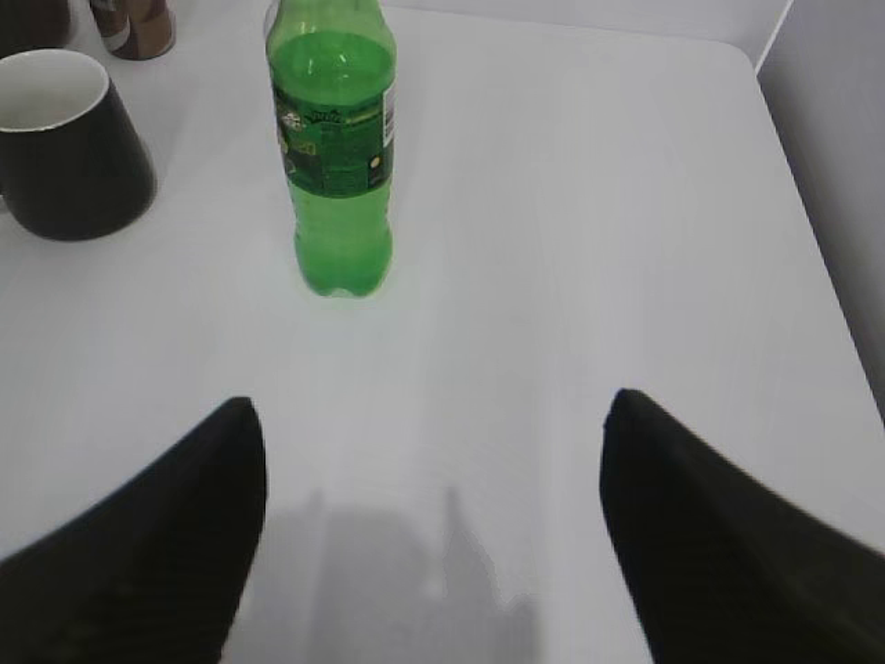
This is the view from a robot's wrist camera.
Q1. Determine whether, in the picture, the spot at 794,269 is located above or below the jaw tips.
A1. above

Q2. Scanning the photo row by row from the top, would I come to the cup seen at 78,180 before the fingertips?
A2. yes

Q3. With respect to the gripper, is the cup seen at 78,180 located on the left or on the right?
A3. left

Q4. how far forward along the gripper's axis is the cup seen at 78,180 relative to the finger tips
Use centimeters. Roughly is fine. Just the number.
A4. 29

